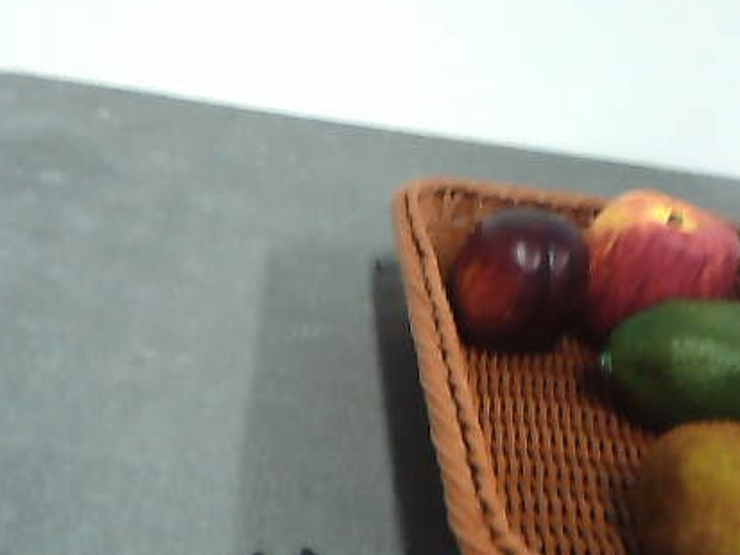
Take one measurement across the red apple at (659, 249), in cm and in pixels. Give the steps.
Real span ≈ 6.6 cm
Endpoints: (590, 273), (731, 225)
Span in pixels = √((731 - 590)² + (273 - 225)²) = 149 px
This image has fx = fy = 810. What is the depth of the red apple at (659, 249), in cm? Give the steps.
Distance from the camera = focal length × real span / span in pixels = 810 × 6.6 / 149 = 35.9 cm
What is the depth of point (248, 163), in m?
0.593
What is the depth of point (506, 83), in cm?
68.0
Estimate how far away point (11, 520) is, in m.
0.274
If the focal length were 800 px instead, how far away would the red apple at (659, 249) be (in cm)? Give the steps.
Distance from the camera = focal length × real span / span in pixels = 800 × 6.6 / 149 = 35.4 cm
